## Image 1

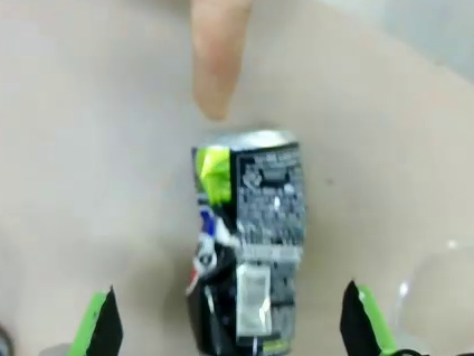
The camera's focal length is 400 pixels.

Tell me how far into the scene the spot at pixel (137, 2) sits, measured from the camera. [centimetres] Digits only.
21.6
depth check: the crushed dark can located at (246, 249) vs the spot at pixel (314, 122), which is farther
spot at pixel (314, 122)
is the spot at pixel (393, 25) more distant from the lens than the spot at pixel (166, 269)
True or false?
True
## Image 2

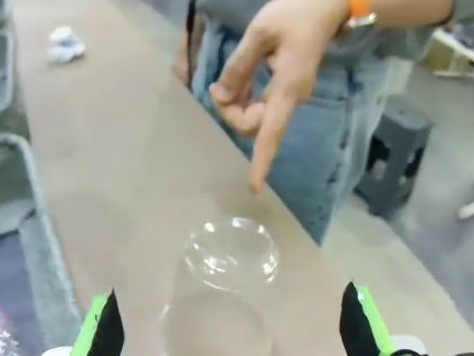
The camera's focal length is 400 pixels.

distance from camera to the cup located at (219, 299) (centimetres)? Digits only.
33.6
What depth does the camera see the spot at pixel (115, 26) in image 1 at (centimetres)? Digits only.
21.6
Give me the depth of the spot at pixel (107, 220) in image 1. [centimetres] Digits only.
22.1
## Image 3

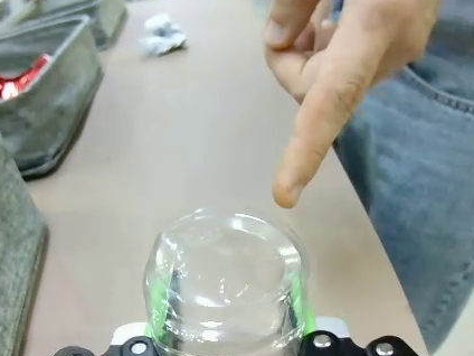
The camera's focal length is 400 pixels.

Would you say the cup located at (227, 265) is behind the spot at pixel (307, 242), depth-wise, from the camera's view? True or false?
False
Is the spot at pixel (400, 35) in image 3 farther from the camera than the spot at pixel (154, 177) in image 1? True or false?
False
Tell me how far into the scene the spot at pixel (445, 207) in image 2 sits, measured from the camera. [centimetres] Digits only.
207.3
